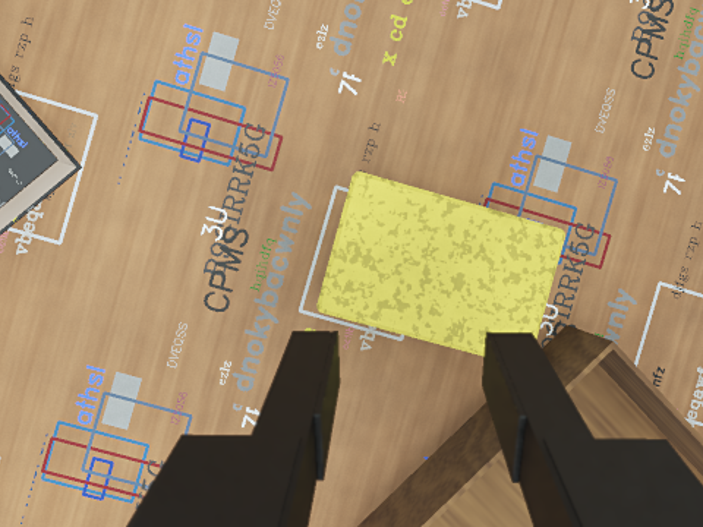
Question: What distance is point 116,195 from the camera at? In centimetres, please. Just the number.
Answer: 25.1

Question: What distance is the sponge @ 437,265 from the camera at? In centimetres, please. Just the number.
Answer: 21.4

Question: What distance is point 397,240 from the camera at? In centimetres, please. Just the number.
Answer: 21.4

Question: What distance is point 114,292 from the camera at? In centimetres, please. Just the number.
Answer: 25.3

